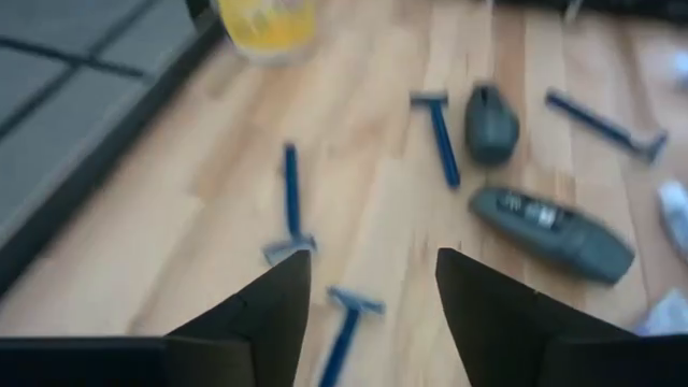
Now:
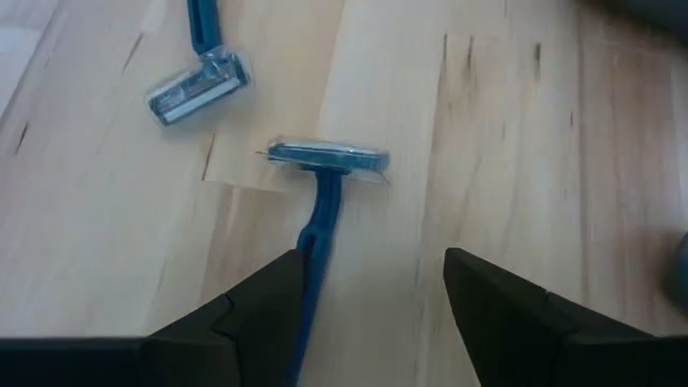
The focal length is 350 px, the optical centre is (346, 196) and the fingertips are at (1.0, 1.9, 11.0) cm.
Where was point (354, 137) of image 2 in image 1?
[362, 283]
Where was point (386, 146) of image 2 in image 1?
[379, 295]
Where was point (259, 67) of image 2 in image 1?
[320, 239]
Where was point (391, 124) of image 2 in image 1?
[382, 281]
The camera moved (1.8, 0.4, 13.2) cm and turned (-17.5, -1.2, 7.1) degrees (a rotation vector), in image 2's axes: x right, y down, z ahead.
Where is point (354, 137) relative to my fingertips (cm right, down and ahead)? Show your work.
Same point in image 1: (362, 283)
Lens distortion: small
With the camera's turn undone = (362, 283) rotated by (17.5, 1.2, -7.1) degrees = (373, 172)
Parallax in y = 172 - 137 = 35 px
Pixels from centre = 172 - 196 = -24 px
Depth = (focal length * move down - pixels from centre * move ahead) / parallax = (350 * 0.4 - (-24) * 13.2) / 35 = (140 - (-316.8)) / 35 = 456.8 / 35 = 13.1 cm
Right of the camera = (x - centre x) * depth / focal length = (354 - 346) * 13.1 / 350 = 0.3 cm
Down from the camera = (y - centre y) * depth / focal length = (137 - 196) * 13.1 / 350 = -2.2 cm
Offset = (right, down, depth) - fingertips = (0.3, -2.2, 13.1) - (1.0, 1.9, 11.0) = (-0.7, -4.1, 2.1) cm
Would closing now pinch that exact spot? no
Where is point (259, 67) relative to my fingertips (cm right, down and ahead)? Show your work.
Same point in image 1: (320, 239)
Lens distortion: small
With the camera's turn undone = (320, 239) rotated by (17.5, 1.2, -7.1) degrees = (326, 134)
Parallax in x = 326 - 259 = 67 px
Pixels from centre = 326 - 346 = -20 px
Depth = (focal length * move right - pixels from centre * move ahead) / parallax = (350 * 1.8 - (-20) * 13.2) / 67 = (630 - (-264)) / 67 = 894 / 67 = 13.3 cm
Right of the camera = (x - centre x) * depth / focal length = (259 - 346) * 13.3 / 350 = -3.3 cm
Down from the camera = (y - centre y) * depth / focal length = (67 - 196) * 13.3 / 350 = -4.9 cm
Offset = (right, down, depth) - fingertips = (-3.3, -4.9, 13.3) - (1.0, 1.9, 11.0) = (-4.3, -6.8, 2.3) cm
Would closing now pinch that exact spot? no
